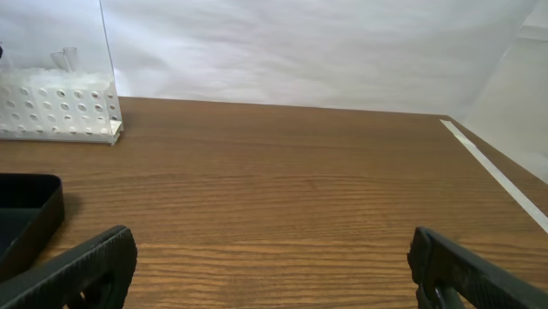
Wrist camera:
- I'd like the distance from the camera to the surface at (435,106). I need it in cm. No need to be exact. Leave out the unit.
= 69
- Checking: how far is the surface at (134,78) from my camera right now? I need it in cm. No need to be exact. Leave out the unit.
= 57
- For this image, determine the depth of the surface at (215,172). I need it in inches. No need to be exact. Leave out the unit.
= 16
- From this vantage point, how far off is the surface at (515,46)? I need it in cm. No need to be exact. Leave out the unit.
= 62
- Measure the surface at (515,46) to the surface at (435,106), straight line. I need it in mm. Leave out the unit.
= 190
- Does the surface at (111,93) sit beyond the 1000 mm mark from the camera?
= no
